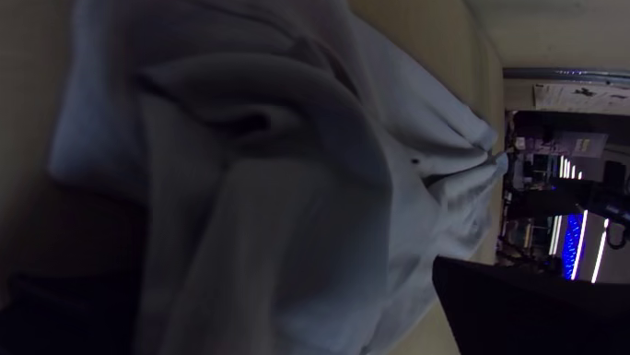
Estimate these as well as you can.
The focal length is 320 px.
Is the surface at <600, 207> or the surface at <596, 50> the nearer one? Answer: That's the surface at <600, 207>.
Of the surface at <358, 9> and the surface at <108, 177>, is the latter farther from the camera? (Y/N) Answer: N.
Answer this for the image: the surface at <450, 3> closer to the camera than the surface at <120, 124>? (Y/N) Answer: N.
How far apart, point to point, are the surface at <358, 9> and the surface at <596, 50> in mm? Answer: Close to 750 mm.
